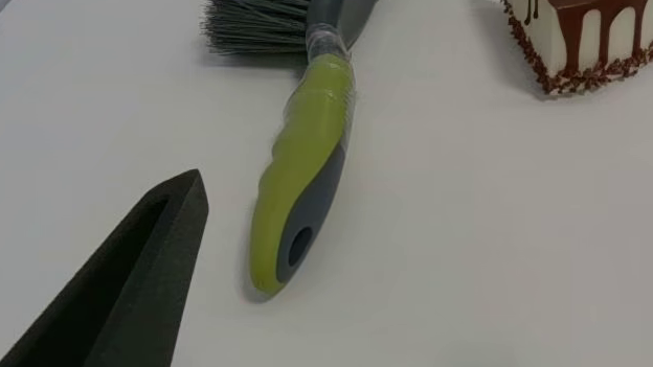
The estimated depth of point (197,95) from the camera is 36 centimeters.
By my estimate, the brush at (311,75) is 29 centimeters from the camera.
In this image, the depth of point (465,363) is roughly 20 centimeters.
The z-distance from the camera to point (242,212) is 28 centimeters.
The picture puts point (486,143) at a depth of 29 centimeters.
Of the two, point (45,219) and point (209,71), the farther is point (209,71).
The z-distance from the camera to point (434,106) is 31 centimeters.
